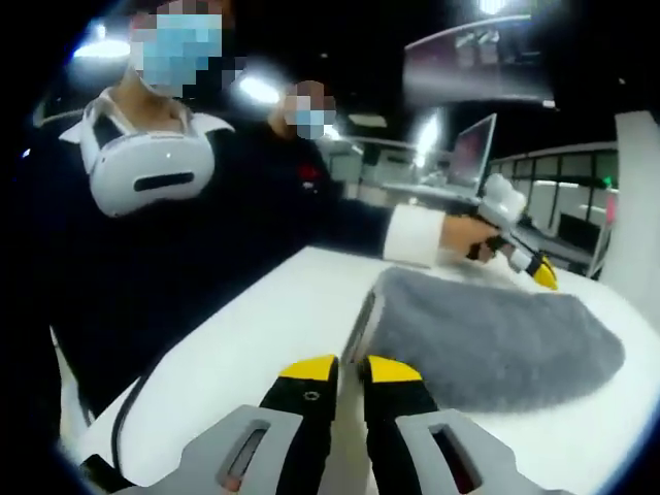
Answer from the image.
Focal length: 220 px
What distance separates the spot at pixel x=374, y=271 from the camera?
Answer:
12.2 inches
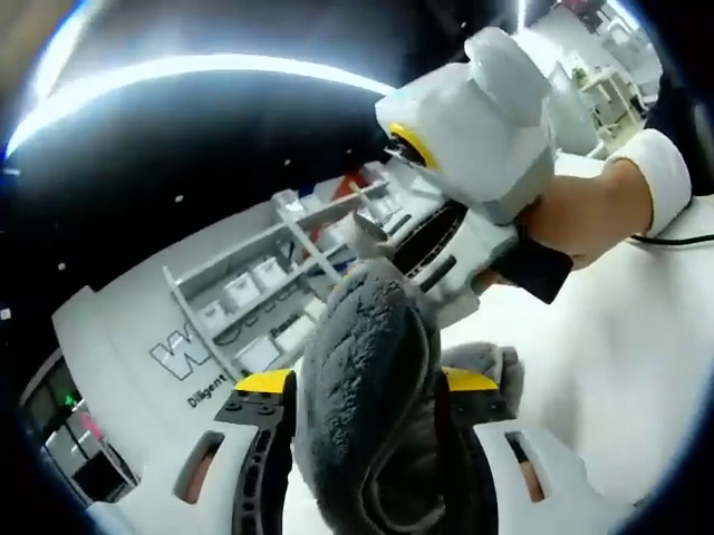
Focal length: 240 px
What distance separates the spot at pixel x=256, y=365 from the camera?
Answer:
76.1 inches
